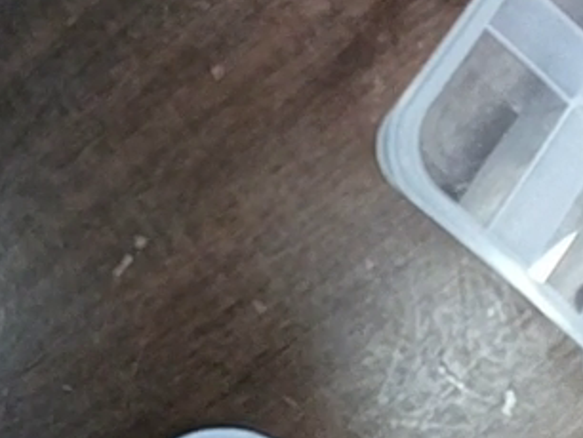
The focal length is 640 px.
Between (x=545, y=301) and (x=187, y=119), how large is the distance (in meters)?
0.061

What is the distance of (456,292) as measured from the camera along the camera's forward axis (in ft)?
0.338

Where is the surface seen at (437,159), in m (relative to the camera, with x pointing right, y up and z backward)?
(0.023, 0.009, -0.099)

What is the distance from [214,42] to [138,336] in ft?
0.156

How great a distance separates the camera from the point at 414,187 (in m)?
0.083

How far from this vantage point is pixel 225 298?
0.325 ft

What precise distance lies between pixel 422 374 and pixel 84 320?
0.056 metres

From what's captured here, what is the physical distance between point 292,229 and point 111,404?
0.041m

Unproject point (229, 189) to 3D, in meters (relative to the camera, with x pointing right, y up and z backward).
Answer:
(-0.009, 0.005, -0.098)

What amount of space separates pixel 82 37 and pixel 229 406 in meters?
0.063

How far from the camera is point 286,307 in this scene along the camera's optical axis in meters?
0.100

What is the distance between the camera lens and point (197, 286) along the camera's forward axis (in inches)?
3.88

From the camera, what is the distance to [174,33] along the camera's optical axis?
0.095 m

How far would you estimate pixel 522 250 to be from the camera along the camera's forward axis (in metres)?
0.087

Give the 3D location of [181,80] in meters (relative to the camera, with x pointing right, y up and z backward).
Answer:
(-0.017, 0.021, -0.096)

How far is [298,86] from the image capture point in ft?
0.321

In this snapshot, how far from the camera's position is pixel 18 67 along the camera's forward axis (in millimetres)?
93

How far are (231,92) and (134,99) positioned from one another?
0.015 m
